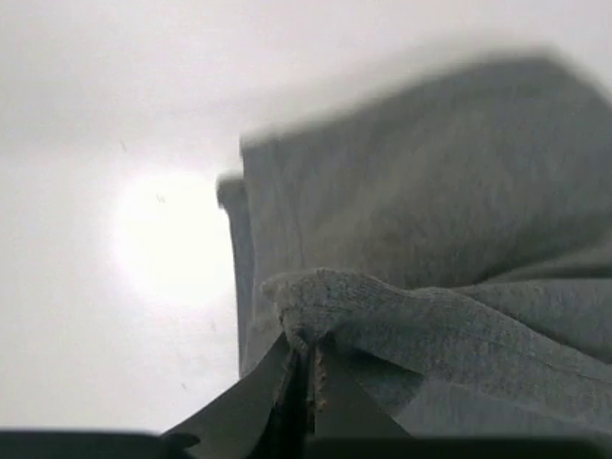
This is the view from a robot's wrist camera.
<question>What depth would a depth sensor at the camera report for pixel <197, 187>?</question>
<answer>336 mm</answer>
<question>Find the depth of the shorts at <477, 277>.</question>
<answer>291 mm</answer>
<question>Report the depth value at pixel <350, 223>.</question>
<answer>306 mm</answer>
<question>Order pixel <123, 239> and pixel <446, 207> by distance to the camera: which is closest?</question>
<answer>Pixel <446, 207></answer>
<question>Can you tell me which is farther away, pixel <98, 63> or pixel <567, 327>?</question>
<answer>Pixel <98, 63></answer>
